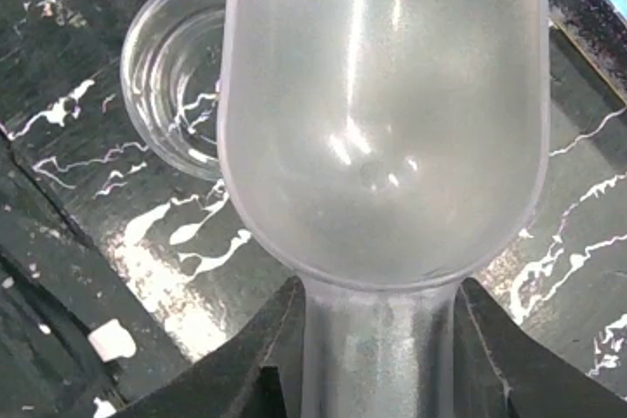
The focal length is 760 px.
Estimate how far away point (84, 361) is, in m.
0.35
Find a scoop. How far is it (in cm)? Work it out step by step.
Pixel: (382, 117)
Edge pixels: (226, 185), (539, 185)
Span in the image = 539 − 226 = 313 px
Actual span ≈ 5.2 cm
Depth = focal length × actual span / span in the image = 760 × 5.2 / 313 = 12.6 cm
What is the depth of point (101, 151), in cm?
34.3
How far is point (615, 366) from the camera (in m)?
0.38
